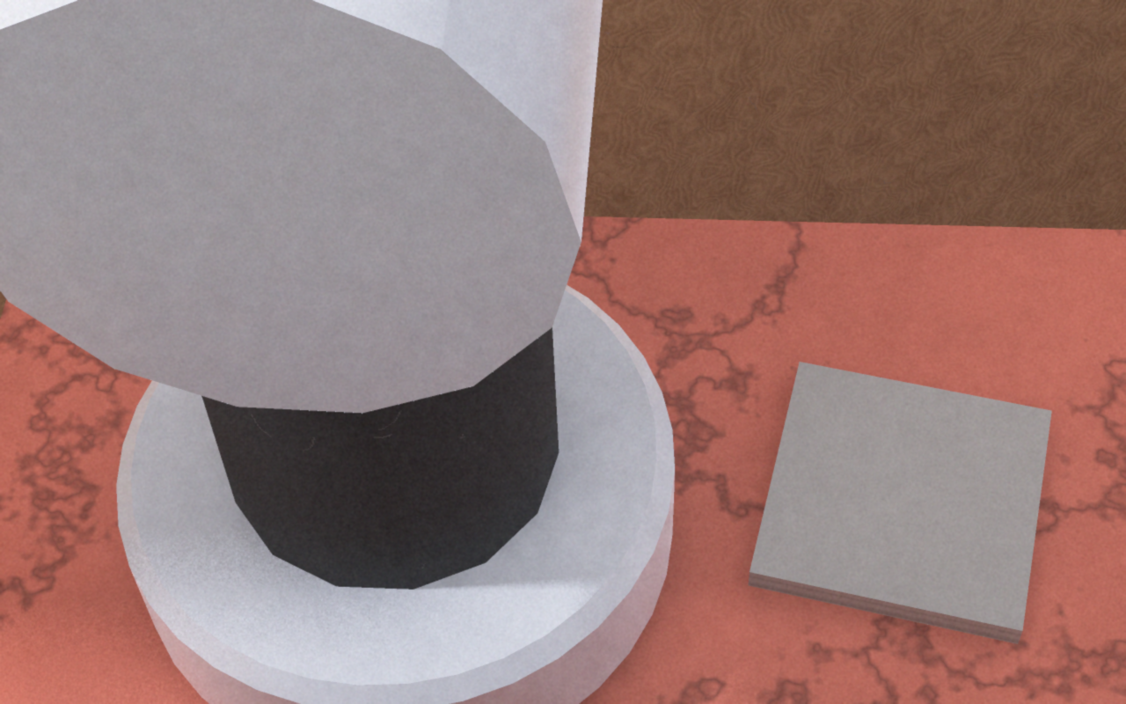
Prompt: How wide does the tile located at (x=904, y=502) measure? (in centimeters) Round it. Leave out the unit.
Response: 6

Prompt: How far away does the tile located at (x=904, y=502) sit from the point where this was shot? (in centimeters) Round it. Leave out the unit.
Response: 42

